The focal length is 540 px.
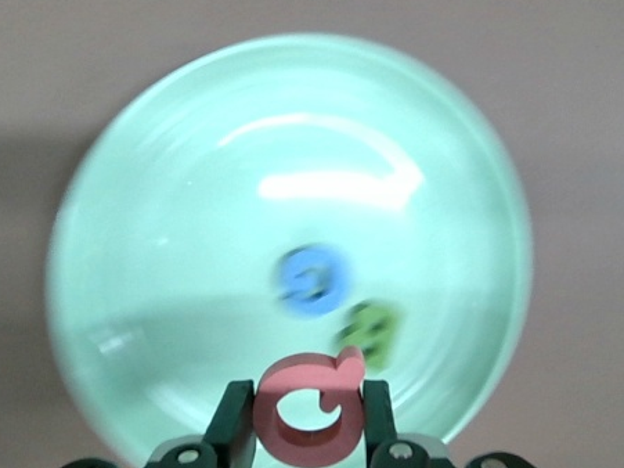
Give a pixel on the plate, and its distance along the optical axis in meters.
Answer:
[175,227], 0.223 meters

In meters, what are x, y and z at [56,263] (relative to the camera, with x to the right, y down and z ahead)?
(-0.094, 0.011, 0.202)

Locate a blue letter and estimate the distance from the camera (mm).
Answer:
(309, 279), 237 mm

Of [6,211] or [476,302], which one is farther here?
[476,302]

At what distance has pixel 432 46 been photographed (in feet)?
0.805

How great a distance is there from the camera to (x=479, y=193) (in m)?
0.241

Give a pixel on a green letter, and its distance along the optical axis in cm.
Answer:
[370, 328], 24.5 cm

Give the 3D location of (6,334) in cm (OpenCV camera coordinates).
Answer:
(-12.3, 4.0, 22.3)

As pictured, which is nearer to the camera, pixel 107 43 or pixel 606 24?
pixel 107 43

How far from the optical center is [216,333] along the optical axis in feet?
0.766

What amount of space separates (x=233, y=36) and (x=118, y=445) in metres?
0.181

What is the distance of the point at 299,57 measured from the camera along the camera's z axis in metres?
0.213

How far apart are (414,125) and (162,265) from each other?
0.123m

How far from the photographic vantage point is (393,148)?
9.33 inches

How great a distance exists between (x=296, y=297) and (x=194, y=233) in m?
0.052

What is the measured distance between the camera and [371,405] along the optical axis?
0.468ft

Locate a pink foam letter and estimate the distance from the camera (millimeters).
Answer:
[309, 447], 151 millimeters

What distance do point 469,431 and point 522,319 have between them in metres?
0.063

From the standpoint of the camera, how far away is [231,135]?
223 millimetres

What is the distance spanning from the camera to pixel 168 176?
0.714 feet

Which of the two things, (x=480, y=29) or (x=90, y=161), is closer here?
(x=90, y=161)
